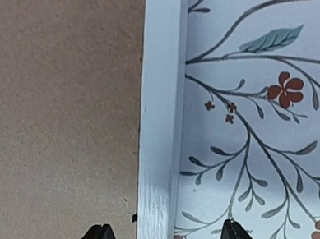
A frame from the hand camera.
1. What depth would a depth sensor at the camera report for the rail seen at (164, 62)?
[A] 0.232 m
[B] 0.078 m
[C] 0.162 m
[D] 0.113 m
D
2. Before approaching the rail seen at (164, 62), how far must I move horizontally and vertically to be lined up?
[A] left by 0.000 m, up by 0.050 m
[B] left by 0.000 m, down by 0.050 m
A
